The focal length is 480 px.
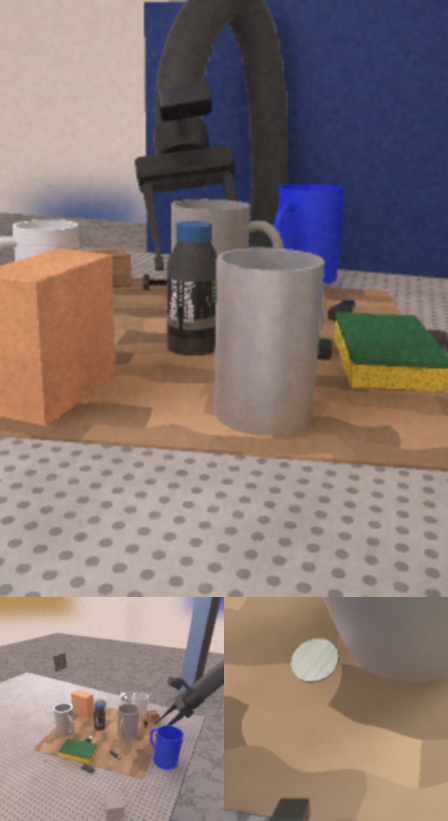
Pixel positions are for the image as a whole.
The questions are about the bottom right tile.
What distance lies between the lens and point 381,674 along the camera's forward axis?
226 mm

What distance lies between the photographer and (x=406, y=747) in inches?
8.29

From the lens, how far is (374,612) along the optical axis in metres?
0.177

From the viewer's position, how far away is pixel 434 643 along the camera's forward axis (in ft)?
0.634

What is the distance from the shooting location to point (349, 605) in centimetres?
18.0

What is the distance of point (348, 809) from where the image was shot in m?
0.206
